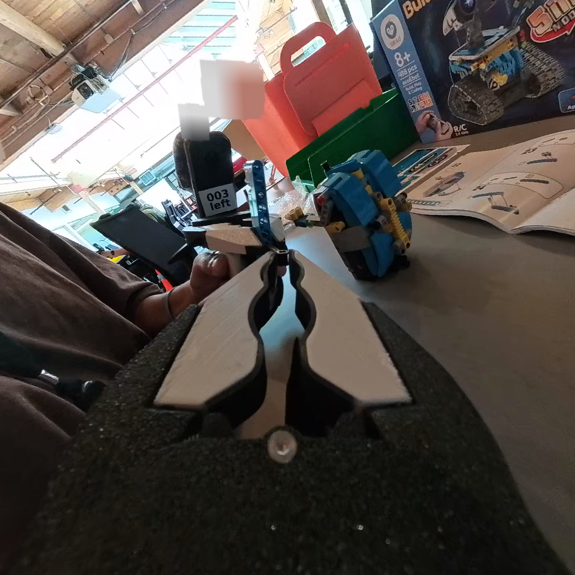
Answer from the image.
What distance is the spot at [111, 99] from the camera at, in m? It's roughly 3.950 meters from the lens.
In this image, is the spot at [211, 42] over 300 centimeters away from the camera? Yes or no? yes
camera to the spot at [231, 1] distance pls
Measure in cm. The depth is 446.5 centimeters.
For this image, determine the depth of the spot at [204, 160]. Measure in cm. About 25.9 centimeters from the camera.
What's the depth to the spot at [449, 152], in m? Looks like 0.417 meters.
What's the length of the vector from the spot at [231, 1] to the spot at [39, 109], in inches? I'd say 146.3 inches.
